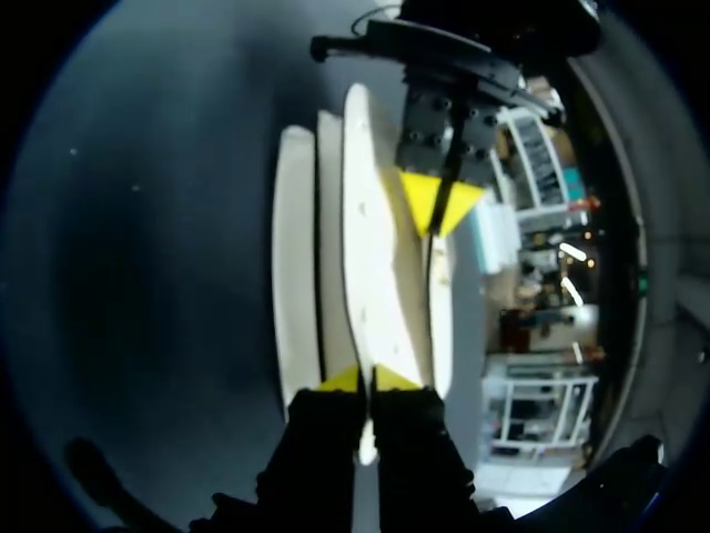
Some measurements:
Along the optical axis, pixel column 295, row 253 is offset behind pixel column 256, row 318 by 2.1 centimeters.
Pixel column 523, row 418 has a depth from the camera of 247.5 centimeters.
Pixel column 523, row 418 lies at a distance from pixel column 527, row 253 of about 272.2 centimeters.
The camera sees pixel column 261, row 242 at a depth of 12.3 centimeters.
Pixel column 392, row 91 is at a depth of 27.7 centimeters.
